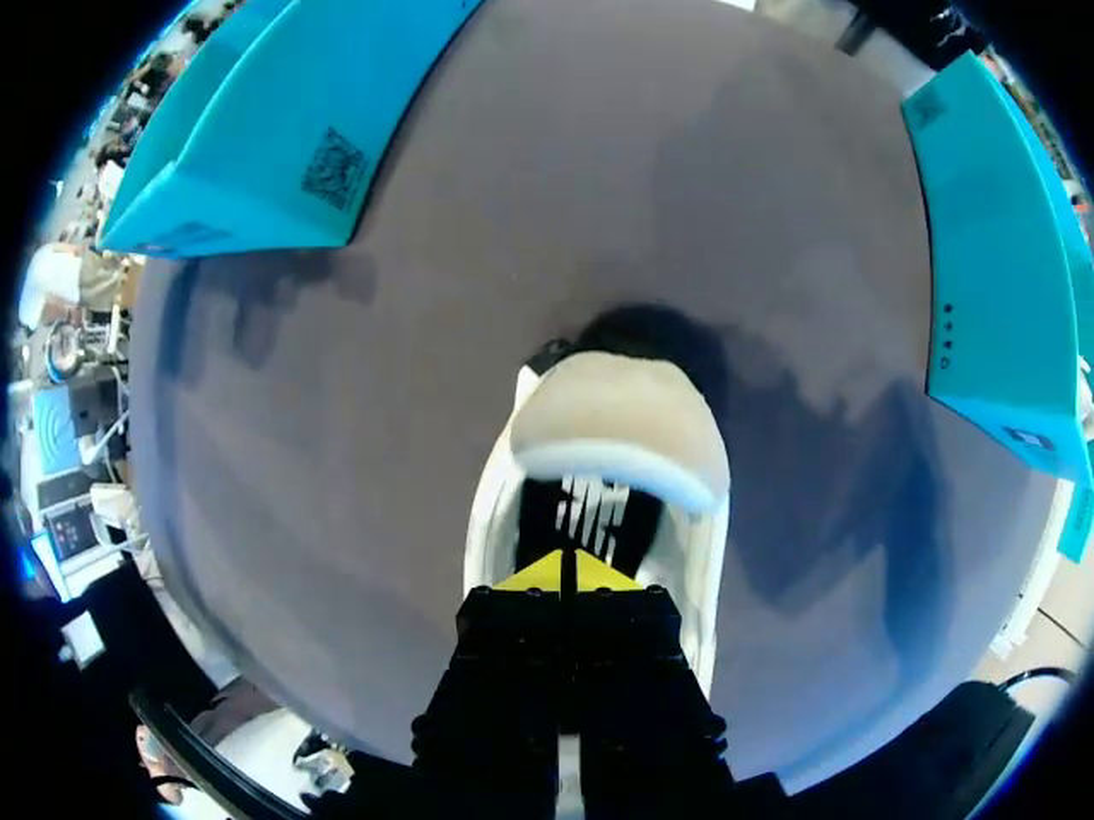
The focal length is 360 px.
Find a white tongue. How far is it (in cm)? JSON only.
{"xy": [624, 419], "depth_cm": 7.2}
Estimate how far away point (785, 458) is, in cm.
17.9
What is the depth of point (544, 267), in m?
0.176
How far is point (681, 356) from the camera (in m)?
0.177
